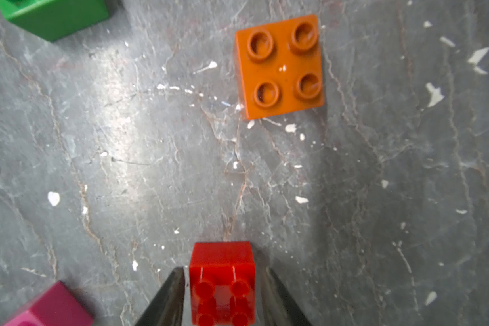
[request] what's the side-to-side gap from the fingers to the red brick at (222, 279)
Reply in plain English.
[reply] Probably 2 mm to the left.
